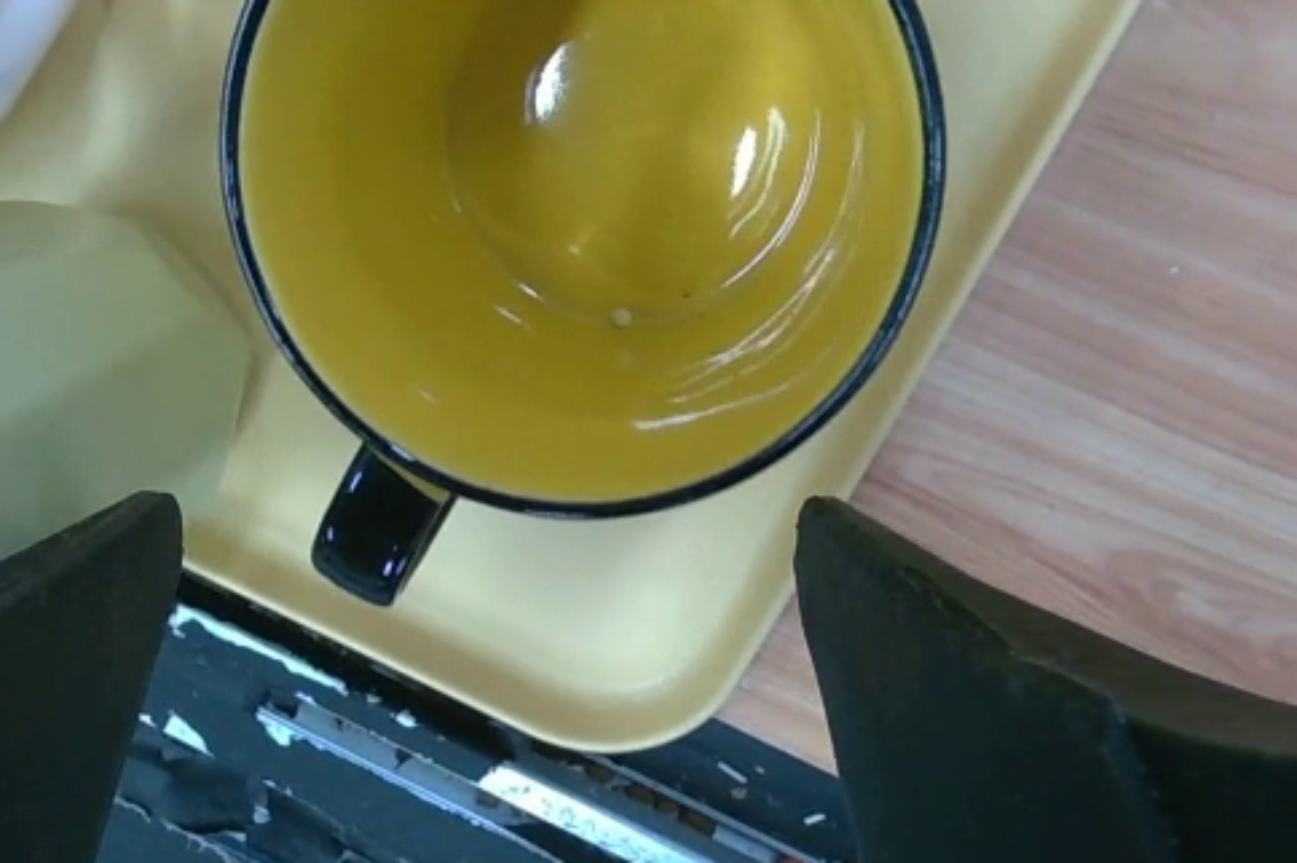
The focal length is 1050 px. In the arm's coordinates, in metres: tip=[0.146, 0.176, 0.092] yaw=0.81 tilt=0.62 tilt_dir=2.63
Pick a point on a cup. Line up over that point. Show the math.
Cup: pixel (580, 124)
Where the gripper would land: (561, 380)
Gap right in the picture ~ 0.004 m
Gap up in the picture ~ 0.054 m
Picture right, in the arm's axes = (cos(yaw), sin(yaw)) = (cos(0.81), sin(0.81)) = (0.689, 0.724)
Picture up, in the arm's axes = (-sin(yaw), cos(yaw)) = (-0.724, 0.689)
Move = gap right * picture right + gap up * picture up = 0.004 * (0.689, 0.724) + 0.054 * (-0.724, 0.689) = (-0.036, 0.040) m
New position = tip + move = (0.146, 0.176) + (-0.036, 0.040) = (0.110, 0.216) m
Distance to move = sqrt((-0.036)**2 + 0.040**2) = 0.054 m
Lined up already (within 0.02 m)? 0.054 >= 0.02, so no
